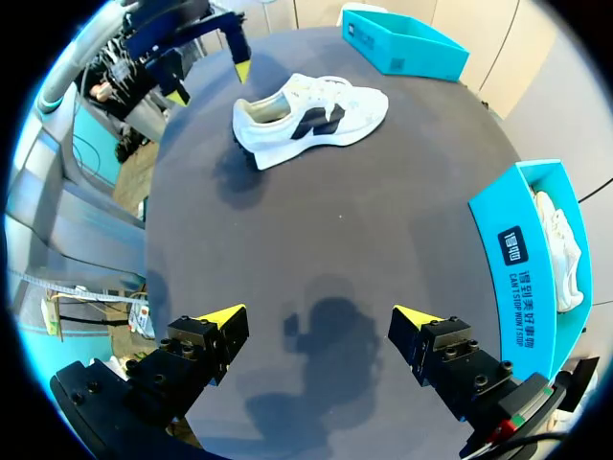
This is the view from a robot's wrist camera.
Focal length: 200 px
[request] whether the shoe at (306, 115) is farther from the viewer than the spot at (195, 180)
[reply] No.
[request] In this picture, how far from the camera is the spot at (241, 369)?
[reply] The camera is 9.7 inches from the spot at (241, 369).
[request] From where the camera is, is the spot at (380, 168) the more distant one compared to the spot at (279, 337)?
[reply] Yes.
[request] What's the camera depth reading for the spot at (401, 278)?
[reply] 10.8 inches.
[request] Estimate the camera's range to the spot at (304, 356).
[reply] That's 9.9 inches.
